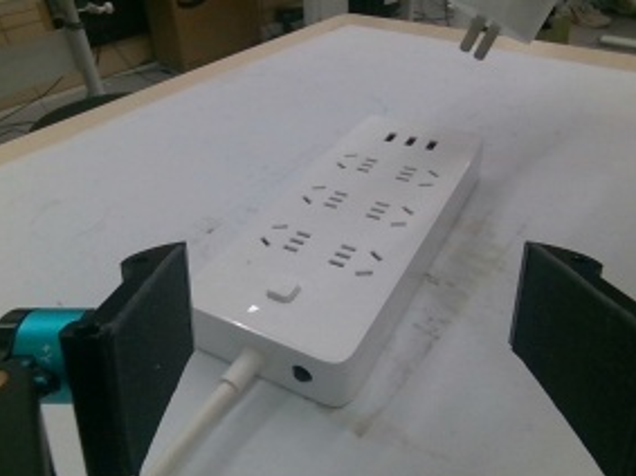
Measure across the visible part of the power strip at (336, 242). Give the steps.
True span: about 8.8 cm
Edge pixels: (273, 206), (416, 287)
Span in the image = sqrt((416 - 273)^2 + (287 - 206)^2) = 164 px
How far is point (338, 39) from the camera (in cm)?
60.3
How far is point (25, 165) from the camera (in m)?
0.388
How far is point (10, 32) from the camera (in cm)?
200.4
